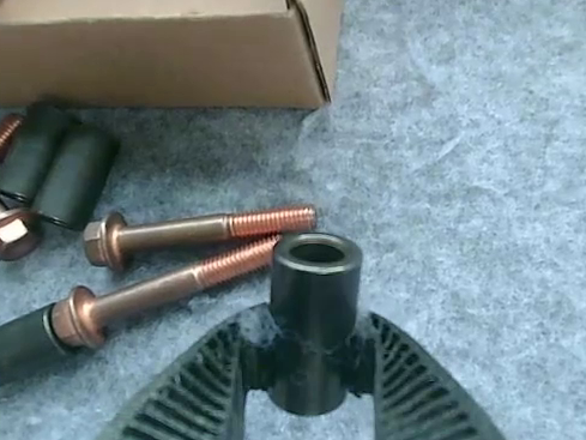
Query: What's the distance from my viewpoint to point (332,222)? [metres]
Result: 0.180 m.
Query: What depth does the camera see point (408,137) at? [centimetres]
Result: 18.3 cm.
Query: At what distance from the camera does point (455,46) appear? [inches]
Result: 7.5 in.
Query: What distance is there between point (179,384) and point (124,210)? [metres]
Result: 0.112 m.
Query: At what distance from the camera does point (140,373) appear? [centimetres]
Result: 17.8 cm.
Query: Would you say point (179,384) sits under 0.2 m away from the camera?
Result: Yes.
